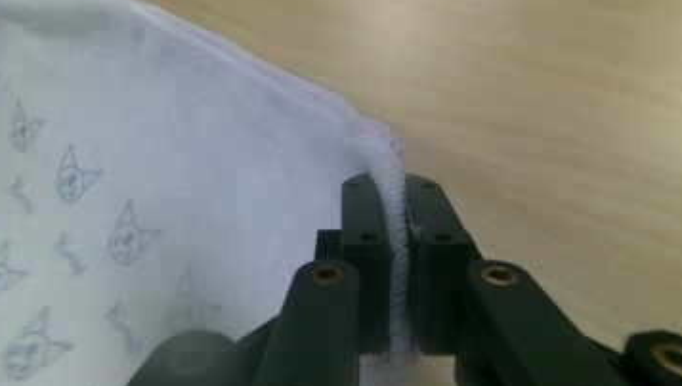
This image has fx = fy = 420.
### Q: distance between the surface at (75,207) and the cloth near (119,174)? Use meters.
0.024

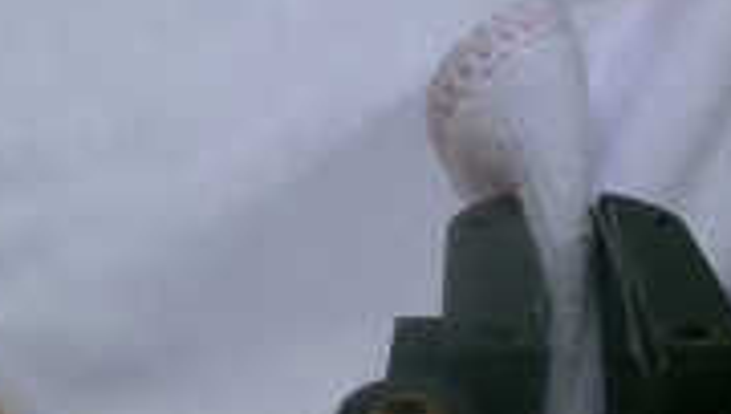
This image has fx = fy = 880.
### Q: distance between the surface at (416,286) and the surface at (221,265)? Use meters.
0.047

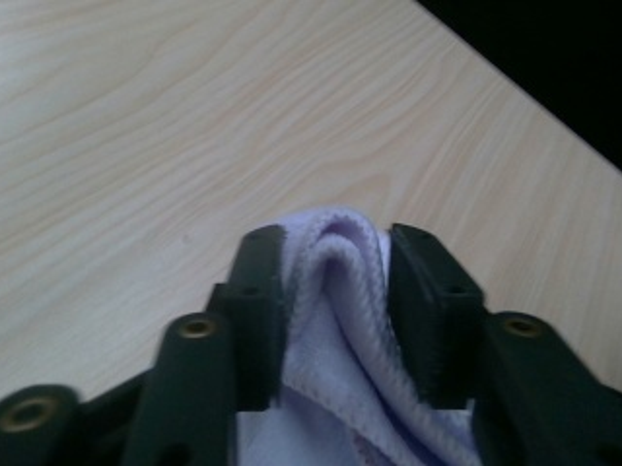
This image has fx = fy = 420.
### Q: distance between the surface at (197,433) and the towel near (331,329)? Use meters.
0.065

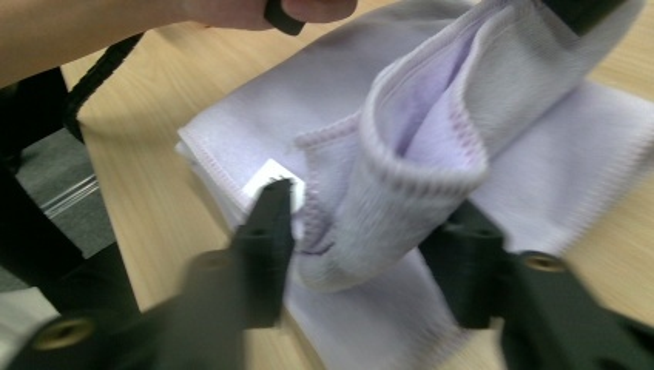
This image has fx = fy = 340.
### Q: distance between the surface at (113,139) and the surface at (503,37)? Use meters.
0.267

